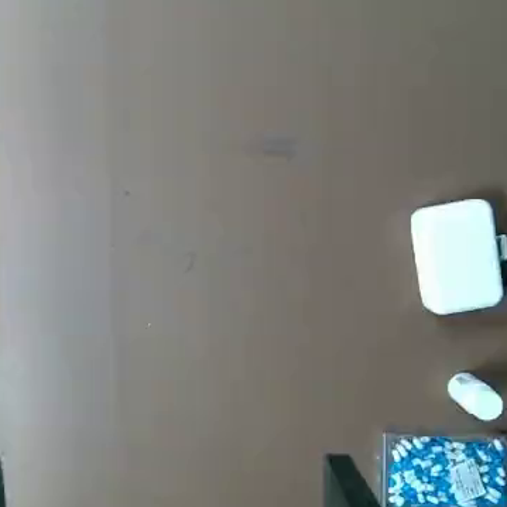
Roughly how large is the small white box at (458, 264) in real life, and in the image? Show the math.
Physical size ≈ 10.7 cm
Edge pixels: (449, 203), (466, 311)
Size in pixels = √((466 - 449)² + (311 - 203)²) = 109 px
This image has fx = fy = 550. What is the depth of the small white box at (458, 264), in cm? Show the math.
Depth = focal length × physical size / size in pixels = 550 × 10.7 / 109 = 54.0 cm
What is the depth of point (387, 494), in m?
0.588
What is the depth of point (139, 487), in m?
0.604
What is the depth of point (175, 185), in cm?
57.0
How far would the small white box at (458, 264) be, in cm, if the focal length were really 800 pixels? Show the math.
Depth = focal length × physical size / size in pixels = 800 × 10.7 / 109 = 78.5 cm
